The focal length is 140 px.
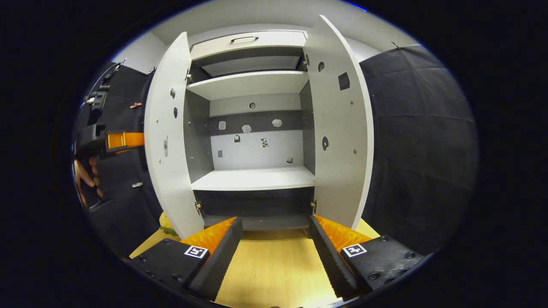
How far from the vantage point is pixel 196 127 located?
539mm

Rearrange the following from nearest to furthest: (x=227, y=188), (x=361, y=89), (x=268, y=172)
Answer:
(x=361, y=89)
(x=227, y=188)
(x=268, y=172)

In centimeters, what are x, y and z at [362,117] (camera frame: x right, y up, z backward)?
(14.0, 7.2, -17.8)

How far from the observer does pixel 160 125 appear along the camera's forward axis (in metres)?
0.305

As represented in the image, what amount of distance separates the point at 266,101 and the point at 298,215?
0.655 meters

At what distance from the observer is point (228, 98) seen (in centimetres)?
65.0

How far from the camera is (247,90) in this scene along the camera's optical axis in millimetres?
582

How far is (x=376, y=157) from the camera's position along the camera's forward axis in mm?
795

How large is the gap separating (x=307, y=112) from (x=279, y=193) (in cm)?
49.8

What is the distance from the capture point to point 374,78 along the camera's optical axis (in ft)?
2.163

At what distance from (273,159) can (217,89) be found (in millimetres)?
488

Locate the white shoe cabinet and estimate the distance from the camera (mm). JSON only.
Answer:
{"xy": [252, 179], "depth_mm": 523}

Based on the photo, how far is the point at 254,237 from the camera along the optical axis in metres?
0.534

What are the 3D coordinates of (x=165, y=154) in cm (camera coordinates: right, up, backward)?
(-34.6, 1.0, -33.3)

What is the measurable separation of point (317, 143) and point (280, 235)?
49.6cm

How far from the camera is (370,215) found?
79.7 cm

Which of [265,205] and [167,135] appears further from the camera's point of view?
[265,205]

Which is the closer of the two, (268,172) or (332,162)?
(332,162)
